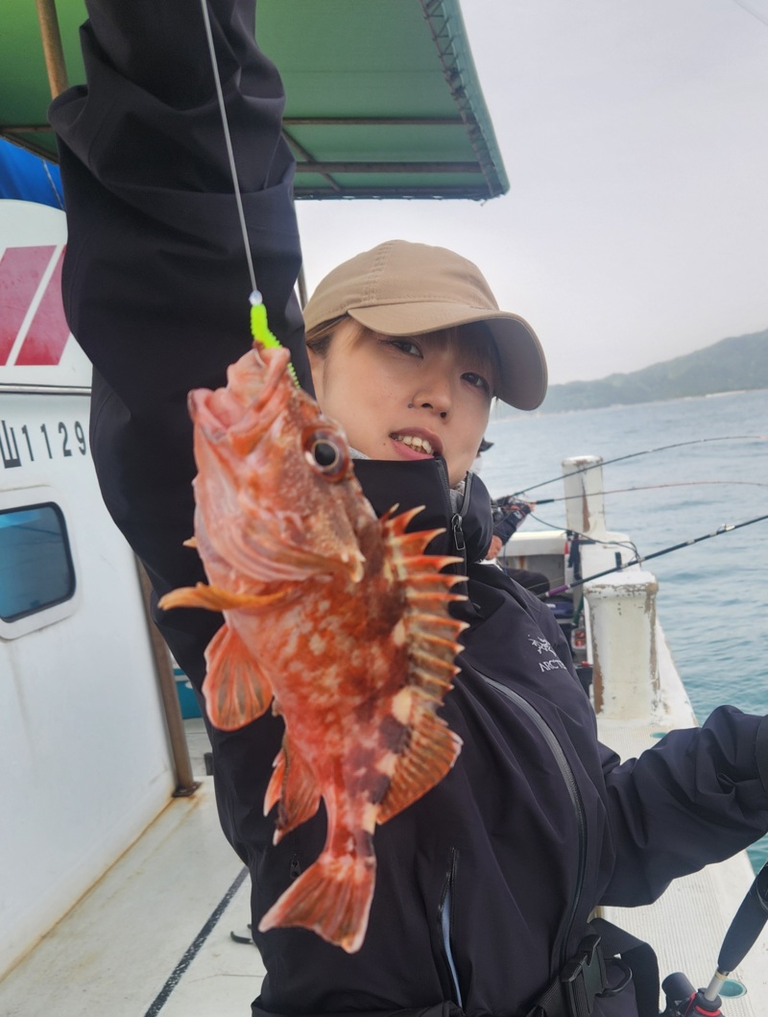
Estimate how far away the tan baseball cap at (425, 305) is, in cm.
59.0
